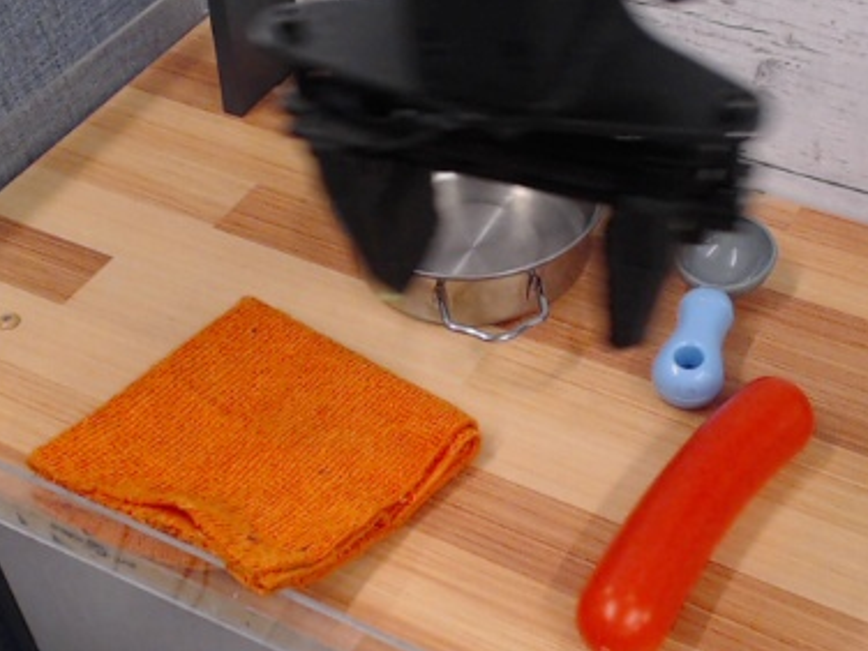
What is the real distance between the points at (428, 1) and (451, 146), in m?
0.04
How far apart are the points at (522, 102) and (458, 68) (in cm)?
1.4
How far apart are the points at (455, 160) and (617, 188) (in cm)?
3.8
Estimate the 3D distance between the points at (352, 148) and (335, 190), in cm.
1.5
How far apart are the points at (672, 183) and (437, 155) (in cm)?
5.3
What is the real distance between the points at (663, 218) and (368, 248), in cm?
7.5
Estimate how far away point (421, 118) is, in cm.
29.4
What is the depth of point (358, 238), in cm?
31.4
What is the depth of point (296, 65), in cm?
29.4
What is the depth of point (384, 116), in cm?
29.5
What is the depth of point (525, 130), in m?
0.29
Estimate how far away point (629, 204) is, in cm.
27.3
